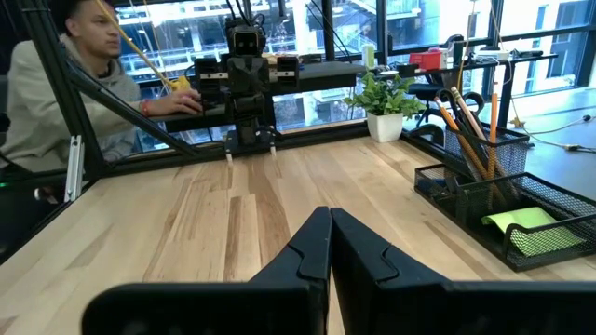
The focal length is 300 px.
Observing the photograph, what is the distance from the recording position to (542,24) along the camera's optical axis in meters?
3.42

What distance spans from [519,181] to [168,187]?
1.981 feet

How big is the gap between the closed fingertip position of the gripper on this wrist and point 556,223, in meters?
0.32

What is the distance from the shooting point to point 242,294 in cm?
3.4

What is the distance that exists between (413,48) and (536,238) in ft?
12.47

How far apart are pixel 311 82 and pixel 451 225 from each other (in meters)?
0.78

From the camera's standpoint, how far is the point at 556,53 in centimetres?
347.7

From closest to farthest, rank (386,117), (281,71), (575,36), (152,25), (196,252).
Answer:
1. (196,252)
2. (281,71)
3. (386,117)
4. (152,25)
5. (575,36)

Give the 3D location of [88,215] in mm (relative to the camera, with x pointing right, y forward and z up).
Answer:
(-383, 533, -84)

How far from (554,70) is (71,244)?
470.4 cm

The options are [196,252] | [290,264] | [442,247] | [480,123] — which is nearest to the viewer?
[290,264]

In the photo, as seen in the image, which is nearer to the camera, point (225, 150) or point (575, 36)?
point (225, 150)

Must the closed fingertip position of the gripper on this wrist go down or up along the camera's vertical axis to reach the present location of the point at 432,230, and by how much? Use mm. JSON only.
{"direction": "down", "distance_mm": 62}

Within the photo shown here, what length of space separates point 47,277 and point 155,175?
32.8 centimetres

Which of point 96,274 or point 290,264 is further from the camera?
point 96,274

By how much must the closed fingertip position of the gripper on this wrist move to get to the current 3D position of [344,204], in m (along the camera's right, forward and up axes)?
(0.054, 0.369, -0.038)

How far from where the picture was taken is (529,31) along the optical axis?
135.99 inches

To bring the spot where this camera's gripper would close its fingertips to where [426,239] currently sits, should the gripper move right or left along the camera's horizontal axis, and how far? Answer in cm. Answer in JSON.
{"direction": "right", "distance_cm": 14.4}

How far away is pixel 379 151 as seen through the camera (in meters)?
0.68

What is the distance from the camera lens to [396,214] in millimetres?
437

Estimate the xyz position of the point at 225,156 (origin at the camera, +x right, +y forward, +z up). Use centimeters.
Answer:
(-19.3, 74.8, 2.9)

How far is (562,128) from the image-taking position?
3059 mm

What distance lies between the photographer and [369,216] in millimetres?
439

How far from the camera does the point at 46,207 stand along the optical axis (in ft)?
1.99

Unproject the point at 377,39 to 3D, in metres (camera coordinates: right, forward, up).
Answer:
(0.874, 3.535, 1.522)

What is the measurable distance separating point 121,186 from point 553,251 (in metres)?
0.74
